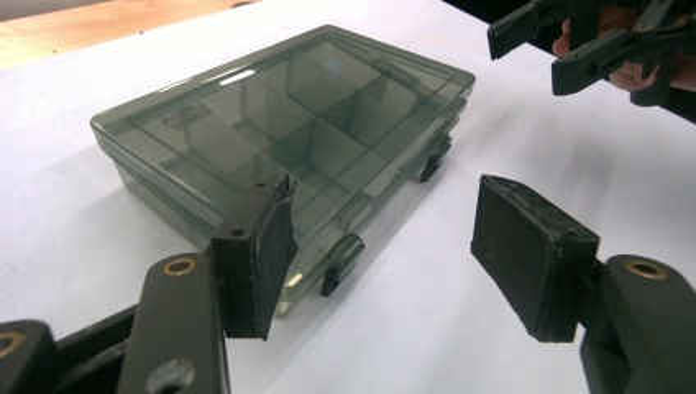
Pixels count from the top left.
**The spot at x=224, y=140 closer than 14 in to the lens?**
yep

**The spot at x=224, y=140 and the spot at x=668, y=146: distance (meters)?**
0.455 m

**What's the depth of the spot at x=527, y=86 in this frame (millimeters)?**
401 mm

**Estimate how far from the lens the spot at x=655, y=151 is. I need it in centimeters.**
37.0 cm

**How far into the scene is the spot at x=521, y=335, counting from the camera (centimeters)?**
20.4 cm

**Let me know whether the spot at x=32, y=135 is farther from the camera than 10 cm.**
yep

